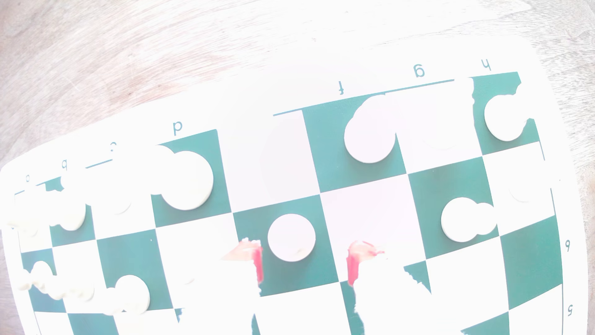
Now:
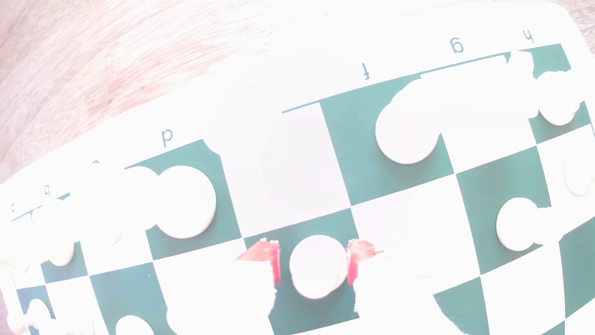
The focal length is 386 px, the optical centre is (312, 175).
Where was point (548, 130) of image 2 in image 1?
[495, 144]
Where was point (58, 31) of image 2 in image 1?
[84, 27]
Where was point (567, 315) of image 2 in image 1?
[511, 305]
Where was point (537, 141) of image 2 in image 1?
[483, 153]
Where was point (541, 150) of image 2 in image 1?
[486, 160]
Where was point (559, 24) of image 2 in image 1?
[519, 54]
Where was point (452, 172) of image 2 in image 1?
[405, 172]
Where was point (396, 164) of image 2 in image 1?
[359, 162]
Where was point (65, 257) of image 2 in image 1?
[76, 223]
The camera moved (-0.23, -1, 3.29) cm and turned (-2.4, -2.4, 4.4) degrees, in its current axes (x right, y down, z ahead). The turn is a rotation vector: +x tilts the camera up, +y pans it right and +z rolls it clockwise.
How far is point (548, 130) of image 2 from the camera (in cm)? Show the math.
Match in image 1: (495, 144)
Lens distortion: too large to triangulate
Depth ≈ 12.0 cm
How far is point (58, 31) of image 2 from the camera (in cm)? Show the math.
Match in image 1: (84, 27)
Lens distortion: too large to triangulate
Depth ≈ 14.6 cm
